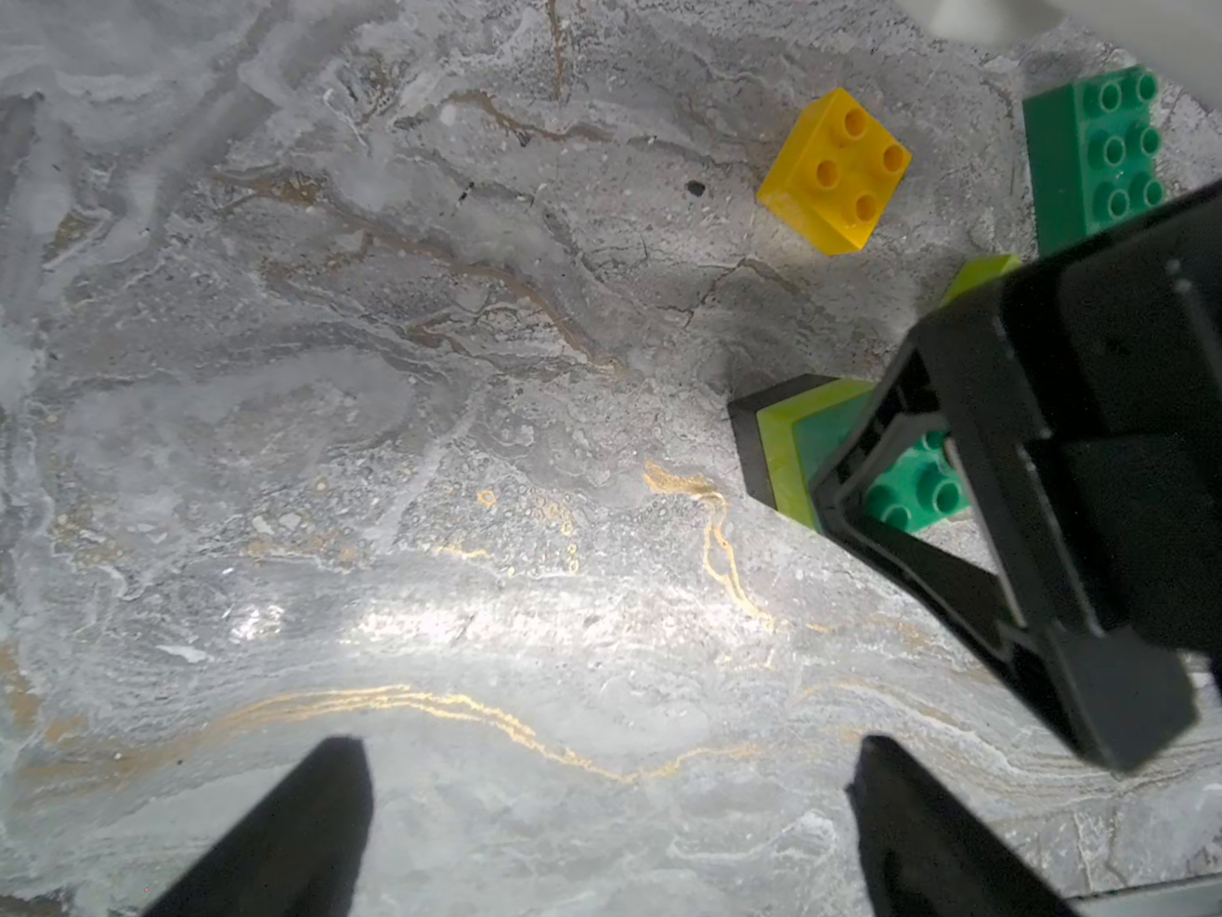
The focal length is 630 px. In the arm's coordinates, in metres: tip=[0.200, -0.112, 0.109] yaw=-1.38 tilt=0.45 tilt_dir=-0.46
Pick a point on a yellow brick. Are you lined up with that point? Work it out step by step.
Yellow brick: at (838, 166)
Going straight down, the gripper lands at: (520, 563)
Error right in the image ~ 0.090 m
Error up in the image ~ 0.110 m
Image right, in the arm's axes = (cos(yaw), sin(yaw)) = (cos(-1.38), sin(-1.38)) = (0.190, -0.982)
Image up, in the arm's axes = (-sin(yaw), cos(yaw)) = (0.982, 0.190)
Move = error right * image right + error up * image up = 0.090 * (0.190, -0.982) + 0.110 * (0.982, 0.190) = (0.125, -0.067) m
Target = tip + move = (0.200, -0.112) + (0.125, -0.067) = (0.325, -0.179) m
Length of the move = sqrt(0.125**2 + (-0.067)**2) = 0.142 m
Lined up (within 0.02 m)? 0.142 >= 0.02, so no
